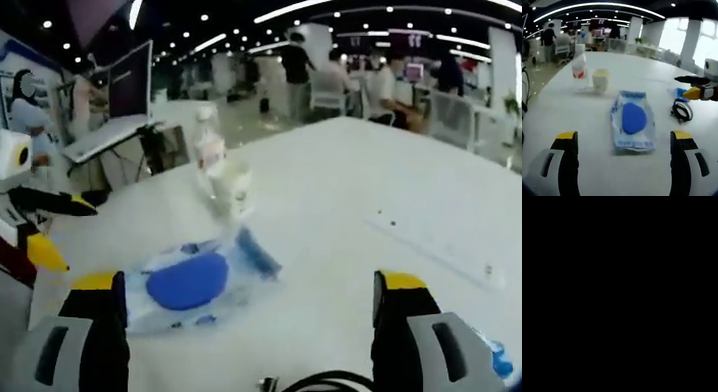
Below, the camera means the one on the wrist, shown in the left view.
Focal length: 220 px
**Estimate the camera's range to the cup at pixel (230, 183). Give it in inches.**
12.5 in

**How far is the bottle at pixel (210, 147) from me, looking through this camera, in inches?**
14.1 in

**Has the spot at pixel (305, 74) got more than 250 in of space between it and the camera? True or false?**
false

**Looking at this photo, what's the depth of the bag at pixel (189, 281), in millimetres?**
236 mm

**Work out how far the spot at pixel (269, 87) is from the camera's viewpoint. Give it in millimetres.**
4620 mm

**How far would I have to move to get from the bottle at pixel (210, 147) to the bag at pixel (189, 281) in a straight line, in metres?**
0.221 m

